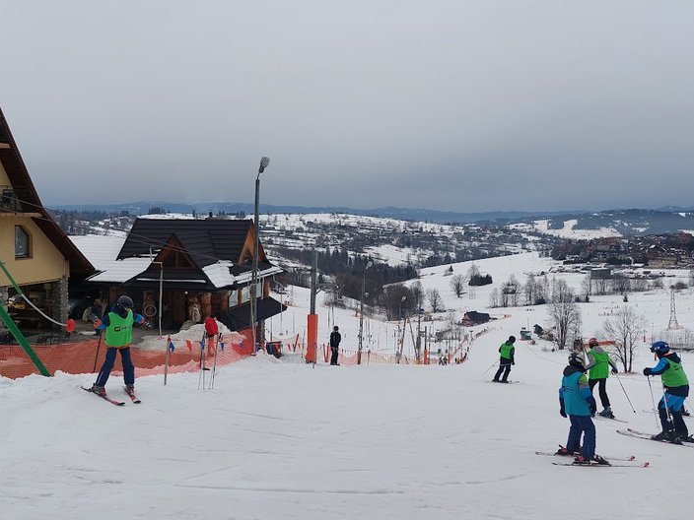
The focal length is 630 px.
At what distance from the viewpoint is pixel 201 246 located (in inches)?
1203

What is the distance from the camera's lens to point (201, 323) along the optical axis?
27.0 metres

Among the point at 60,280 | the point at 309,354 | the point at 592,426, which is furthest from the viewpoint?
the point at 60,280

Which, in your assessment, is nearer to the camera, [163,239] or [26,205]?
[26,205]

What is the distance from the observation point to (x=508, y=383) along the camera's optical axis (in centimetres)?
1916

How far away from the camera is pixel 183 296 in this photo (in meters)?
27.7

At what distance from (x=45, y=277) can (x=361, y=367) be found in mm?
13981

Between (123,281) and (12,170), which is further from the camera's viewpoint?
(123,281)

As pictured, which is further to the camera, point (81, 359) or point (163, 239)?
point (163, 239)

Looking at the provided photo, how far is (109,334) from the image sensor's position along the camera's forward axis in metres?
10.9

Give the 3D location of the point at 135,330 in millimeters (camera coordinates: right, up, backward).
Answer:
(-9358, -3115, -27386)

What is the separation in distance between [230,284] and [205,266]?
5.21 ft

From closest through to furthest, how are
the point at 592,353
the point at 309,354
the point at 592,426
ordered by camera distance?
the point at 592,426, the point at 592,353, the point at 309,354

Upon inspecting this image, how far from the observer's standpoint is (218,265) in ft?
98.7

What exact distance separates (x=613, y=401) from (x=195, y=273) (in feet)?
58.5

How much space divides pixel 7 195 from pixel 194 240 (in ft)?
29.5

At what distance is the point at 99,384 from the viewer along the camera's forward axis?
35.4ft

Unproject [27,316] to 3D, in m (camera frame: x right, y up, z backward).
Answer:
(-13.84, -2.45, -26.60)

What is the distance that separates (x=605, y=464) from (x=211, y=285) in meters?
20.4

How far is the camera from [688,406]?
15614 millimetres

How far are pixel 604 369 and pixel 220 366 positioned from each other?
1001 centimetres

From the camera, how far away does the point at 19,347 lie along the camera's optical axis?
1602 cm

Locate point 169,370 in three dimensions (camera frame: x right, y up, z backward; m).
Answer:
(-4.54, -2.83, -15.83)
